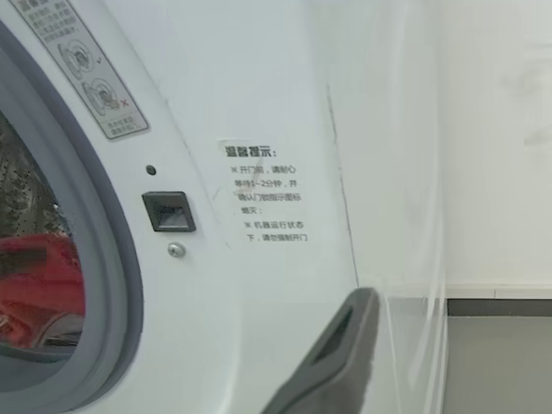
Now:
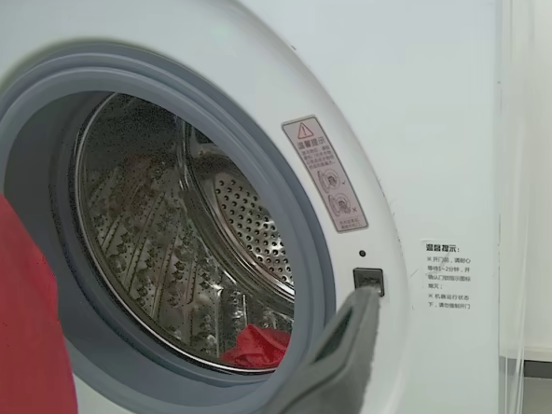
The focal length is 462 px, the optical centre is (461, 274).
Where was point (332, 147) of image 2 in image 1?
[70, 5]
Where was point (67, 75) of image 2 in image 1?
out of view
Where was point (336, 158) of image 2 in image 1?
[79, 23]
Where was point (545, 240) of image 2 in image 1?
[464, 164]
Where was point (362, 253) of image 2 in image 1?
[150, 169]
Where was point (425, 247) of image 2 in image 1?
[225, 151]
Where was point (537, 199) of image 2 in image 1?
[451, 117]
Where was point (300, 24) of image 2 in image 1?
out of view
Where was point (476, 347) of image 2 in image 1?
[326, 292]
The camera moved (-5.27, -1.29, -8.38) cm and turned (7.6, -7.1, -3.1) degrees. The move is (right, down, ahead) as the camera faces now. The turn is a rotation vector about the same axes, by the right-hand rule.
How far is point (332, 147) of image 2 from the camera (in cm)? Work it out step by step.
Match in image 1: (70, 5)
Lens distortion: too large to triangulate
Estimated depth ≈ 31.1 cm
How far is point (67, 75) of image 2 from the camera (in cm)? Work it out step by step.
Match in image 1: out of view, so can't triangulate
Estimated depth ≈ 32.4 cm
